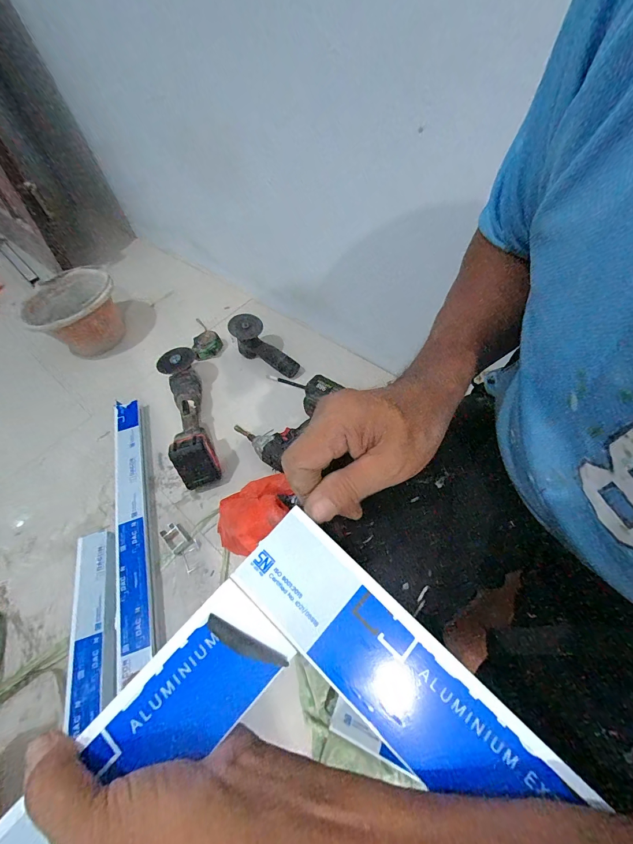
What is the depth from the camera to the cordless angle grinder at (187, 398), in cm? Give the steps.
Edge pixels: (170, 350), (201, 488)
Actual span parallel to the image plane ≈ 34.6 cm
Span in the image = √((201 − 170)² + (488 − 350)²) = 141 px
Focal length ≈ 340 px
Depth = focal length × actual span / span in the image = 340 × 34.6 / 141 = 83.4 cm
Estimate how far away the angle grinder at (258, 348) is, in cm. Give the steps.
Edge pixels: (236, 314), (293, 379)
Actual span parallel to the image plane ≈ 23.3 cm
Span in the image = √((293 − 236)² + (379 − 314)²) = 86 px
Depth = focal length × actual span / span in the image = 340 × 23.3 / 86 = 92.1 cm
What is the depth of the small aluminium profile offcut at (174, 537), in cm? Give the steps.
Edge pixels: (168, 525), (187, 549)
Actual span parallel to the image plane ≈ 6.3 cm
Span in the image = √((187 − 168)² + (549 − 525)²) = 31 px
Depth = focal length × actual span / span in the image = 340 × 6.3 / 31 = 69.1 cm
